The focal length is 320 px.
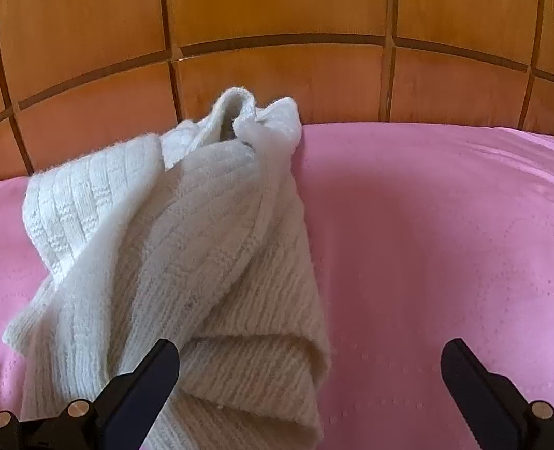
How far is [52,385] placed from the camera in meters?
0.125

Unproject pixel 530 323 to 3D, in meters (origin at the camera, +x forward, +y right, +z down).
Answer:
(0.164, 0.180, 0.068)

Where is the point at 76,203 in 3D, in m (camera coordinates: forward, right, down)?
(0.198, -0.147, -0.018)

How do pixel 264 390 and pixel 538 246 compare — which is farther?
pixel 538 246

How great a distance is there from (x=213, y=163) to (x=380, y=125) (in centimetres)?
37.7

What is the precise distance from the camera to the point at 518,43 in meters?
0.434

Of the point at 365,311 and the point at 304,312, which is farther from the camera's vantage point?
the point at 365,311

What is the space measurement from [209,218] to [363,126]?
1.335 feet

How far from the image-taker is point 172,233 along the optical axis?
0.186 metres

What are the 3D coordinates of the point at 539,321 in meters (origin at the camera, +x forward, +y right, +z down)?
(0.162, 0.188, 0.067)

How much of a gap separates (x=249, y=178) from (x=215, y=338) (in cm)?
13.3

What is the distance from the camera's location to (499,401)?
0.057m

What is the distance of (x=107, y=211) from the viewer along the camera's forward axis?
20.7 cm

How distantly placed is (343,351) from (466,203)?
0.724ft

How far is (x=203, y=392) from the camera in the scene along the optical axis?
5.09 inches

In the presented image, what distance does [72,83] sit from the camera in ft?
1.525

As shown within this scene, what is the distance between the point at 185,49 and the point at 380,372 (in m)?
0.541

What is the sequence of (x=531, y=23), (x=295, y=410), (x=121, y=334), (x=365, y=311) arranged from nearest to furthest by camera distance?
(x=295, y=410) → (x=121, y=334) → (x=365, y=311) → (x=531, y=23)

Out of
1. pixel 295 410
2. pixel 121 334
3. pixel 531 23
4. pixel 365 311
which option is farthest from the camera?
pixel 531 23

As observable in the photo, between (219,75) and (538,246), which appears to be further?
(219,75)

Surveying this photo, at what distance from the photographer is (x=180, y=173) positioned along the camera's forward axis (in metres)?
0.240

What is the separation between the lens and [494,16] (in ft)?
1.337
